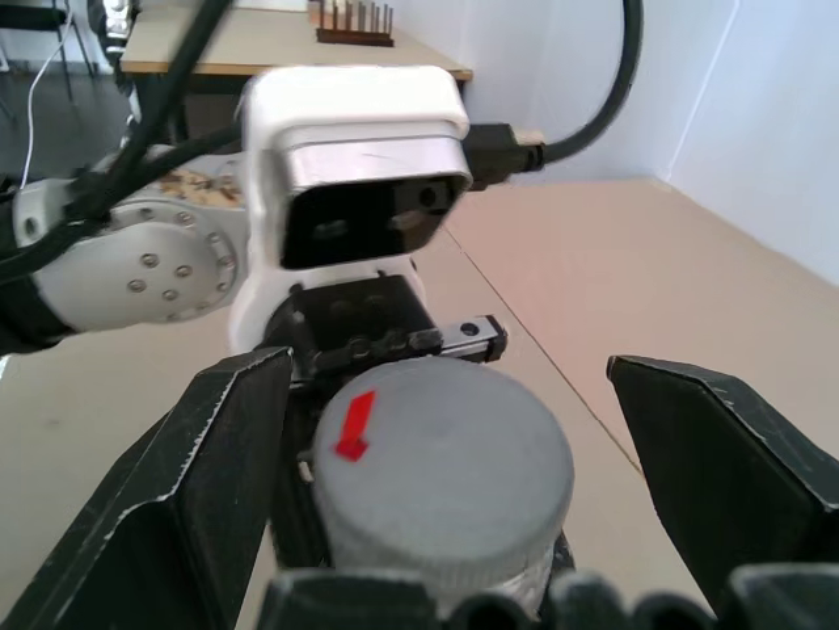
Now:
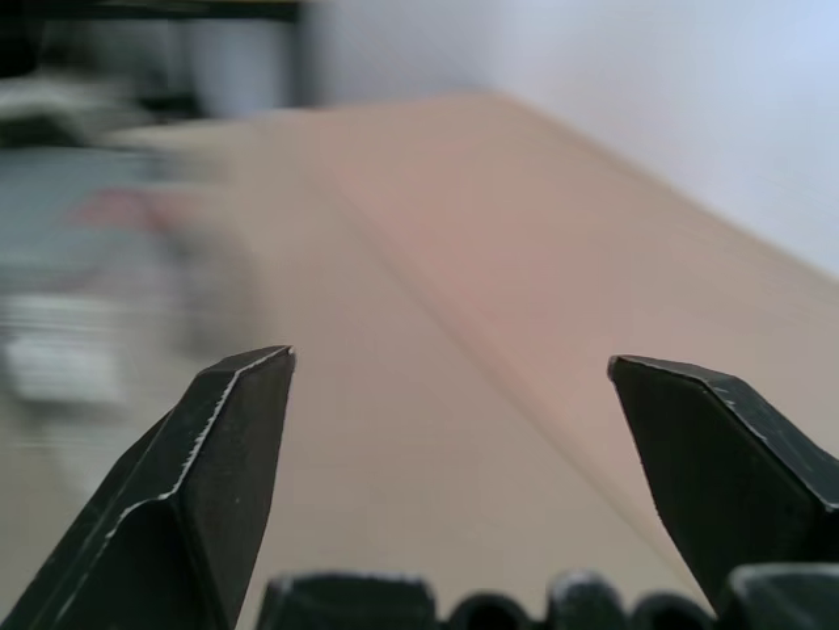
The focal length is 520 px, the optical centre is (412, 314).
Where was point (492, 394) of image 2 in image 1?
hidden
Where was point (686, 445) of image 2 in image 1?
on the gripper
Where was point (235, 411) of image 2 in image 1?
on the gripper
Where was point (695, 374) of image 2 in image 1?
on the gripper
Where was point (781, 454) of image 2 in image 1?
on the gripper
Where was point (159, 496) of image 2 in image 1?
on the gripper
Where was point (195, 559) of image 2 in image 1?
on the gripper
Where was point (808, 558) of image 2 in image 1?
on the gripper
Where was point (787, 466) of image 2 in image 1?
on the gripper
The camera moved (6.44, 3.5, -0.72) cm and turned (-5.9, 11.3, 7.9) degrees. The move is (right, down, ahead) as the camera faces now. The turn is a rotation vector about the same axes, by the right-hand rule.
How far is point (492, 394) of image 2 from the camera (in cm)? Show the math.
Match in image 1: hidden, so can't triangulate
Estimated depth ≈ 35.3 cm
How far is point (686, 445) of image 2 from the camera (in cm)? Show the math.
Match in image 1: it moves with the camera, so can't triangulate
Estimated depth ≈ 7.8 cm
